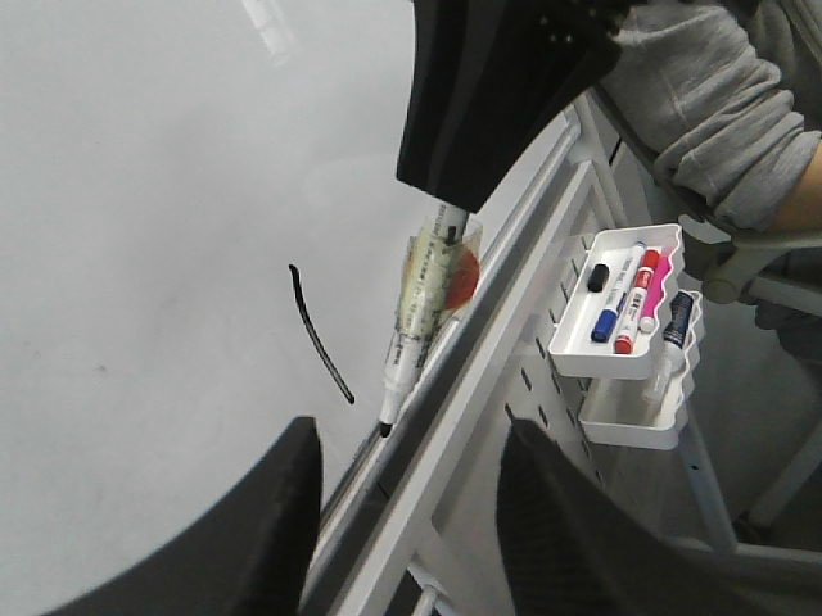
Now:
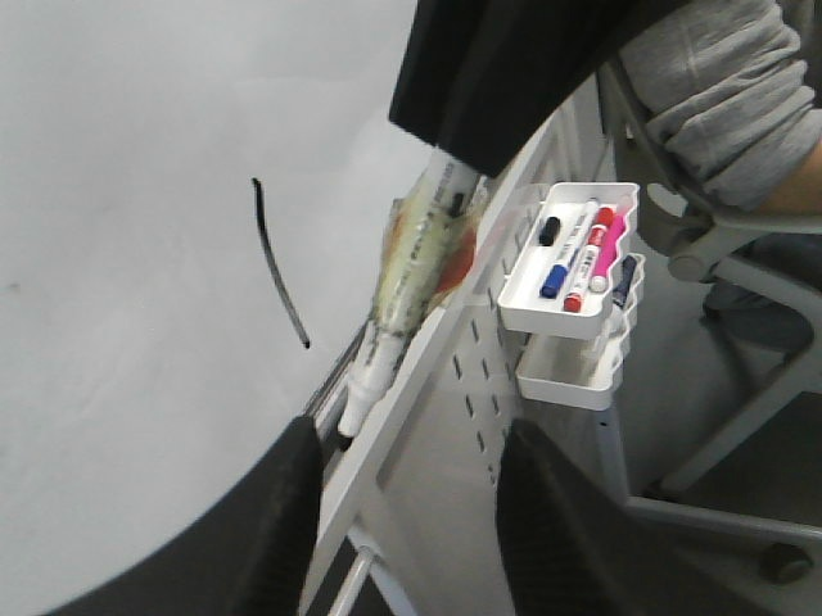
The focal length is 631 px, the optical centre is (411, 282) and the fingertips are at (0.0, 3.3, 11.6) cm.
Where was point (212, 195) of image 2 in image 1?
[256, 282]
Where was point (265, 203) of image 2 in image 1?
[302, 284]
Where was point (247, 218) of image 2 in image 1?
[287, 298]
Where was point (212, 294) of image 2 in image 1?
[262, 363]
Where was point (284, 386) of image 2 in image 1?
[333, 438]
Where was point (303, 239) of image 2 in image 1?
[340, 310]
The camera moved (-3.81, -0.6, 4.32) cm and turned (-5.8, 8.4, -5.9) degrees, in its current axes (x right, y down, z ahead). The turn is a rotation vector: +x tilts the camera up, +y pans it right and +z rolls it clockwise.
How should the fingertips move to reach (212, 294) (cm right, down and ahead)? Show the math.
Match in image 1: (262, 363)
Lens distortion: small
Without the rotation = (262, 363) rotated by (5.8, -8.4, 5.9) degrees = (157, 280)
Disparity in x = 157 - 212 = -55 px
Pixels from centre = 157 - 411 = -254 px
Depth = (focal length × move right - pixels from centre × move ahead) / disparity = (631 × (-3.81) - (-254) × 4.32) / (-55) = (-2404.11 - (-1097.28)) / (-55) = -1306.83 / (-55) = 23.8 cm
Right of the camera = (x - centre x) × depth / focal length = (212 - 411) × 23.8 / 631 = -7.5 cm
Down from the camera = (y - centre y) × depth / focal length = (294 - 282) × 23.8 / 631 = 0.5 cm
Offset = (right, down, depth) - fingertips = (-7.5, 0.5, 23.8) - (0.0, 3.3, 11.6) = (-7.5, -2.8, 12.2) cm
Between the fingers? no
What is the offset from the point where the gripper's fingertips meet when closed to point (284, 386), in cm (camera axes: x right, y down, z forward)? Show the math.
Match in image 1: (333, 438)
Lens distortion: small
Without the rotation = (333, 438) rotated by (5.8, -8.4, 5.9) degrees = (226, 362)
Disparity in x = 226 - 284 = -58 px
Pixels from centre = 226 - 411 = -185 px
Depth = (focal length × move right - pixels from centre × move ahead) / disparity = (631 × (-3.81) - (-185) × 4.32) / (-58) = (-2404.11 - (-799.2)) / (-58) = -1604.91 / (-58) = 27.7 cm
Right of the camera = (x - centre x) × depth / focal length = (284 - 411) × 27.7 / 631 = -5.6 cm
Down from the camera = (y - centre y) × depth / focal length = (386 - 282) × 27.7 / 631 = 4.6 cm
Offset = (right, down, depth) - fingertips = (-5.6, 4.6, 27.7) - (0.0, 3.3, 11.6) = (-5.6, 1.3, 16.1) cm
Between the fingers? no
